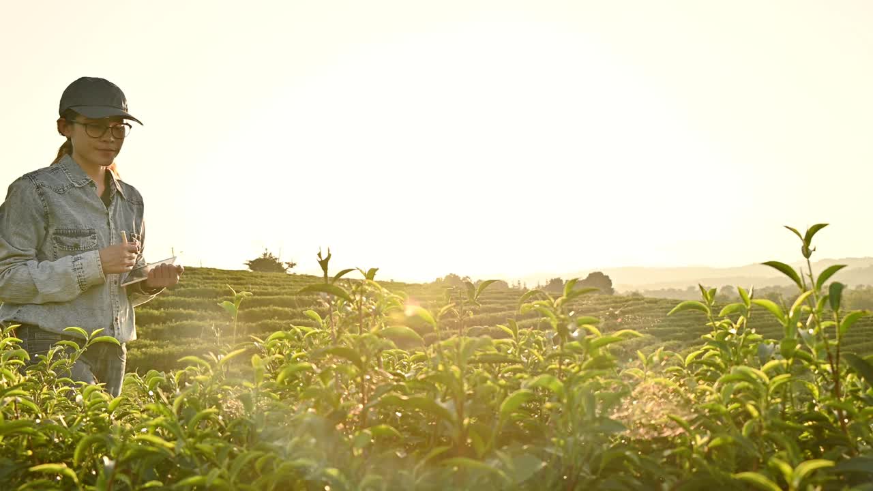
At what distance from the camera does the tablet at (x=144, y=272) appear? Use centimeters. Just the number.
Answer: 238.4
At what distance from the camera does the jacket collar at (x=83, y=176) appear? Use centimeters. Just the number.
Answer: 238.0
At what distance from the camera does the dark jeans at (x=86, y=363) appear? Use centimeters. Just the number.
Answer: 217.8
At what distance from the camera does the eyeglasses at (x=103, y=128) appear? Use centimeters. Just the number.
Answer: 234.1
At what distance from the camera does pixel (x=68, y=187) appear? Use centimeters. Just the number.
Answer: 235.0
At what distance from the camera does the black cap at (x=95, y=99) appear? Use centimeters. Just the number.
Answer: 229.8
